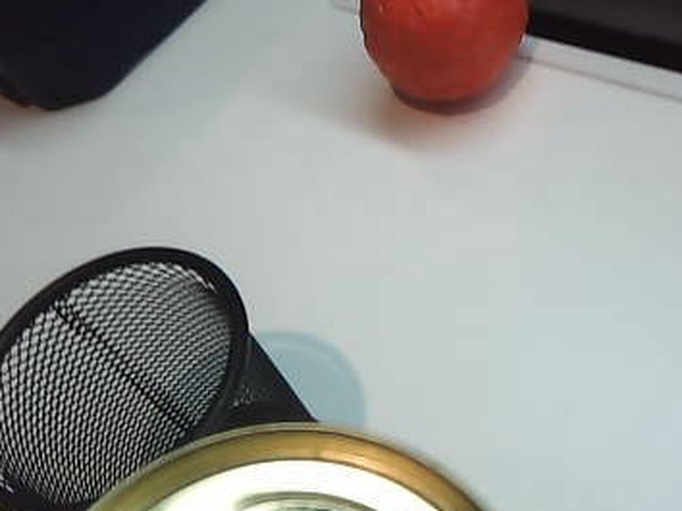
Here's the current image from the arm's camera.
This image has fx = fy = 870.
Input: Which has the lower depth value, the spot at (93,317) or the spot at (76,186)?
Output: The spot at (93,317) sits closer.
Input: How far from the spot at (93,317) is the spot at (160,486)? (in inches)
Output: They're about 8.0 in apart.
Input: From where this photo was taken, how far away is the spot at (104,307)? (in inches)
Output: 11.4 in or so.
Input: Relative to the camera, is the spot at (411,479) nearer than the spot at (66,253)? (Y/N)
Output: Y
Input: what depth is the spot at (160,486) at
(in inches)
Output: Close to 3.8 in.
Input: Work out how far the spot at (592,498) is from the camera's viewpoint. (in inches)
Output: Around 11.0 in.
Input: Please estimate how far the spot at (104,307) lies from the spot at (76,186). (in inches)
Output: Roughly 8.2 in in a straight line.
